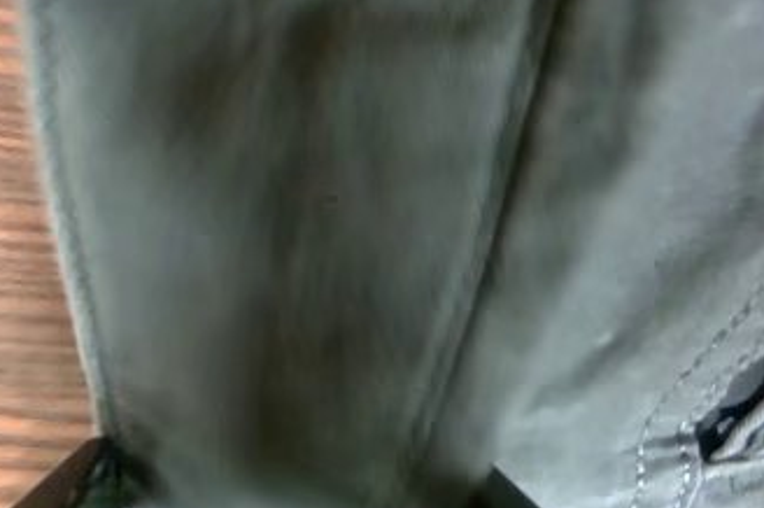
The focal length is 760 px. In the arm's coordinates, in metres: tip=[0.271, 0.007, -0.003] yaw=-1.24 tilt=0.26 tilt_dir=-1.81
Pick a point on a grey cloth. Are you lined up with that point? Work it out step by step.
Grey cloth: pixel (511, 59)
Going straight down, the gripper lands at: (268, 442)
Error right in the image ≈ 0.027 m
Error up in the image ≈ 0.051 m
Image right, in the arm's axes = (cos(yaw), sin(yaw)) = (cos(-1.24), sin(-1.24)) = (0.325, -0.946)
Image up, in the arm's axes = (-sin(yaw), cos(yaw)) = (0.946, 0.325)
Move = error right * image right + error up * image up = 0.027 * (0.325, -0.946) + 0.051 * (0.946, 0.325) = (0.057, -0.009) m
New position = tip + move = (0.271, 0.007) + (0.057, -0.009) = (0.328, -0.002) m
Length of the move = sqrt(0.057^2 + (-0.009)^2) = 0.058 m
Lined up (within 0.02 m)? 0.058 >= 0.02, so no
